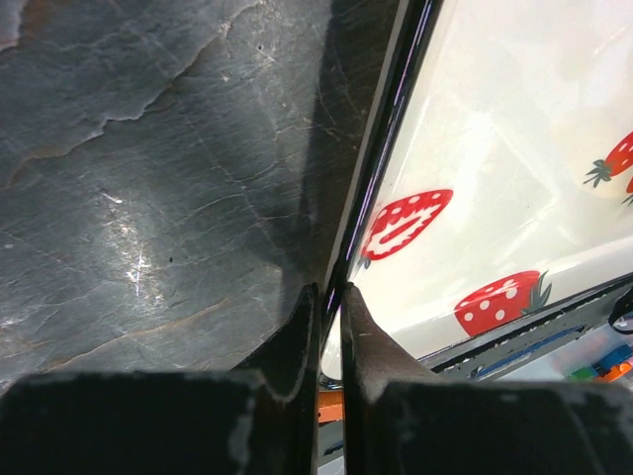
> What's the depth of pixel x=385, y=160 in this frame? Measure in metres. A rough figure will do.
around 0.12 m
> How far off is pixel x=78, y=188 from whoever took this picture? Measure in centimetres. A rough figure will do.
around 9 cm
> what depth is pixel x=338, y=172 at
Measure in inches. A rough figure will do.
around 5 in
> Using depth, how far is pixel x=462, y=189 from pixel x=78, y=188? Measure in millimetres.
around 117 mm
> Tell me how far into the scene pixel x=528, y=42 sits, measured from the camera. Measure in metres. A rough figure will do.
around 0.11 m
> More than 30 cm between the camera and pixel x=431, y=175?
nope
